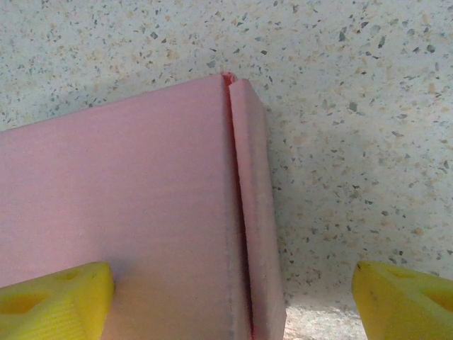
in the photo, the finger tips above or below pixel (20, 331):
above
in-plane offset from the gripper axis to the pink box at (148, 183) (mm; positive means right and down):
[-30, -24]
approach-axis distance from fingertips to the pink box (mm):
20
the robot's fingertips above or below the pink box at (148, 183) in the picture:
below
